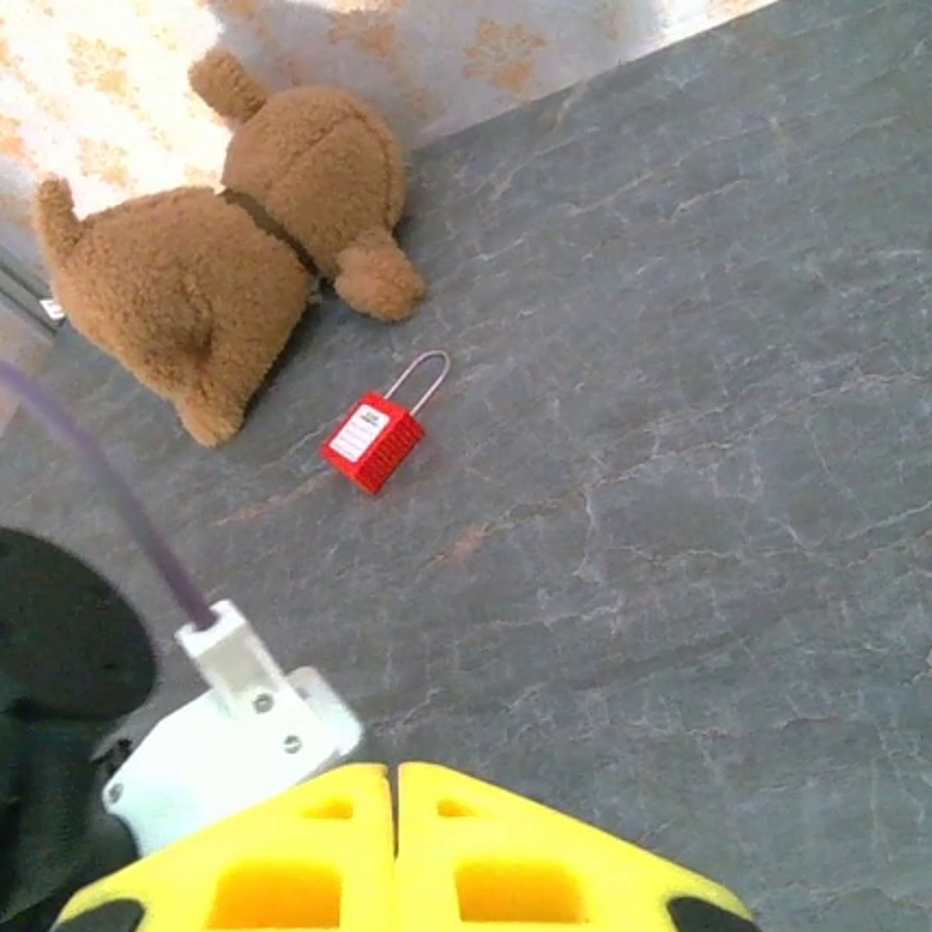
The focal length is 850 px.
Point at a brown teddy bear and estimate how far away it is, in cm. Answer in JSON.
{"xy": [186, 279], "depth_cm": 50.0}
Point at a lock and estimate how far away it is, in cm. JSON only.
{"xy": [379, 432], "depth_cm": 44.4}
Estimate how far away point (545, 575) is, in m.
0.364
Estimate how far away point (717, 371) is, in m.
0.370
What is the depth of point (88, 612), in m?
0.202
